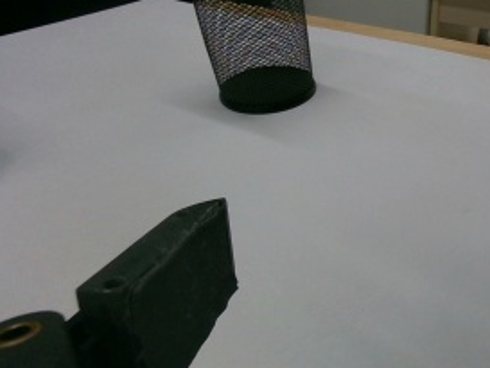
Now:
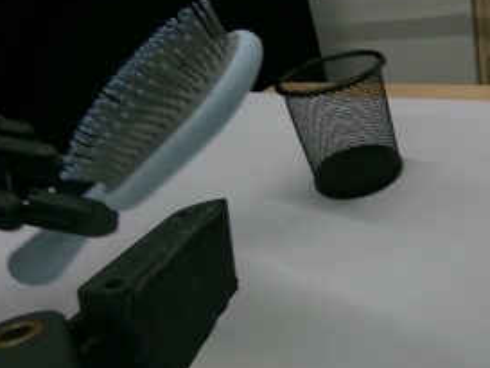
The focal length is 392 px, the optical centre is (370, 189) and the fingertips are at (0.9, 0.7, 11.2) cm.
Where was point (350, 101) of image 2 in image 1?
[266, 18]
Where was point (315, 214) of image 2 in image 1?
[216, 126]
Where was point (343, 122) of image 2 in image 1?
[256, 39]
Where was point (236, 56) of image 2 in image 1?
out of view
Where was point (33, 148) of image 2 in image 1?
out of view
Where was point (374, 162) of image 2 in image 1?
[286, 82]
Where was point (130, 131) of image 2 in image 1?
out of view
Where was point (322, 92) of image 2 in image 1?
out of view
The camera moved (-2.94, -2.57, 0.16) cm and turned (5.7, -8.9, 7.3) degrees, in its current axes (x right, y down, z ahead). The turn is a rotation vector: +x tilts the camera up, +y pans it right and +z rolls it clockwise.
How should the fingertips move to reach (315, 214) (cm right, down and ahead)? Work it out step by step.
Same point in image 1: (216, 126)
Lens distortion: small
Without the rotation = (216, 126) rotated by (-5.7, 8.9, -7.3) degrees = (280, 183)
Disparity in x = 280 - 315 = -35 px
Pixels from centre = 280 - 370 = -90 px
Depth = (focal length × move right - pixels from centre × move ahead) / disparity = (392 × (-2.94) - (-90) × 0.16) / (-35) = (-1152.48 - (-14.4)) / (-35) = -1138.08 / (-35) = 32.5 cm
Right of the camera = (x - centre x) × depth / focal length = (315 - 370) × 32.5 / 392 = -4.6 cm
Down from the camera = (y - centre y) × depth / focal length = (214 - 189) × 32.5 / 392 = 2.1 cm
Offset = (right, down, depth) - fingertips = (-4.6, 2.1, 32.5) - (0.9, 0.7, 11.2) = (-5.5, 1.4, 21.3) cm
Between the fingers? no
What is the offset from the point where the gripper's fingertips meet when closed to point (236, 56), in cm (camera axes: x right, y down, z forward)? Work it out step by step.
Same point in image 1: out of view, so can't triangulate
Depth by eye ≈ 16.9 cm
Right of the camera = (x - centre x) × depth / focal length = (236 - 370) × 16.9 / 392 = -5.8 cm
Down from the camera = (y - centre y) × depth / focal length = (56 - 189) × 16.9 / 392 = -5.7 cm
Offset = (right, down, depth) - fingertips = (-5.8, -5.7, 16.9) - (0.9, 0.7, 11.2) = (-6.7, -6.4, 5.7) cm
Between the fingers? no
